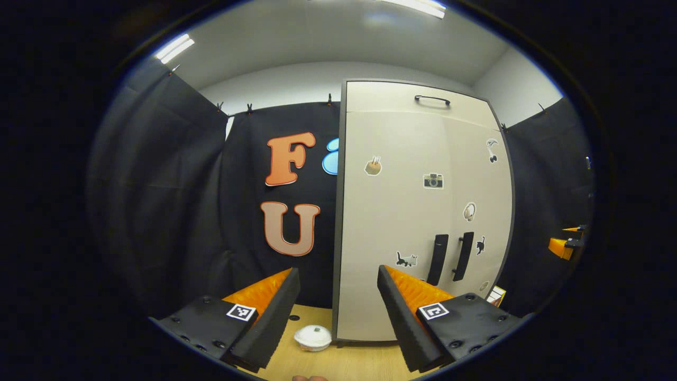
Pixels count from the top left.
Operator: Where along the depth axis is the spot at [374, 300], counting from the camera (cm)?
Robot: Roughly 34.5 cm.
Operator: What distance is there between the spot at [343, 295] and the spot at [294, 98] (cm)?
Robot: Looks like 134.1 cm.
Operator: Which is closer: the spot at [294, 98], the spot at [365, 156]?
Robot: Going with the spot at [365, 156].
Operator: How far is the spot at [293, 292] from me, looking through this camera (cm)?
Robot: I'd estimate 11.6 cm.
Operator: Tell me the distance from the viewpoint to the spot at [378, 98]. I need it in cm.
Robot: About 41.8 cm from the camera.
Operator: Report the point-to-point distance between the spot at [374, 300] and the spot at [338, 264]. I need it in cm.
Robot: 15.5 cm or so.
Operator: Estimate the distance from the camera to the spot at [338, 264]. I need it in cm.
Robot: Maybe 36.8 cm.
